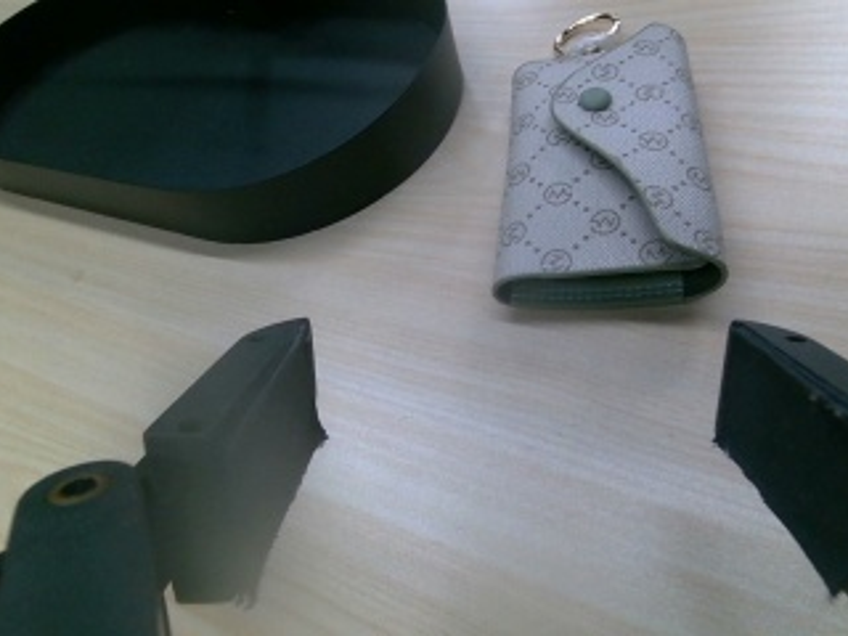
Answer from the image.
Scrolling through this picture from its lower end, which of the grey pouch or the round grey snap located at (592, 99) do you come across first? the grey pouch
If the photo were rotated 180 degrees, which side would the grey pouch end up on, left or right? left
